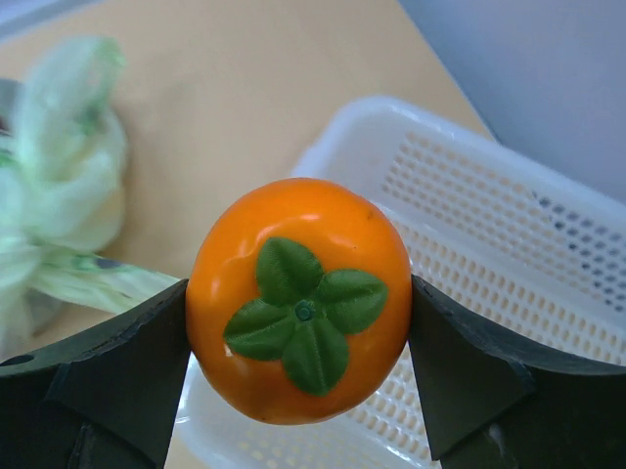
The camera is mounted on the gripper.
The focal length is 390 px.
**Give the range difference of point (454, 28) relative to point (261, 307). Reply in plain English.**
The depth of point (454, 28) exceeds that of point (261, 307) by 27.7 cm.

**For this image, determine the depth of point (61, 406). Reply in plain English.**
Point (61, 406) lies at roughly 6.9 cm from the camera.

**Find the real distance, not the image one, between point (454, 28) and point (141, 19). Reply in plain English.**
Point (454, 28) and point (141, 19) sit about 33.2 cm from each other.

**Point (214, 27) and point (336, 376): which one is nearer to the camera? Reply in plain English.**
Point (214, 27) and point (336, 376) differ in depth, and the closer of them is point (336, 376).

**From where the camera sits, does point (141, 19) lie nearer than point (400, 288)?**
No

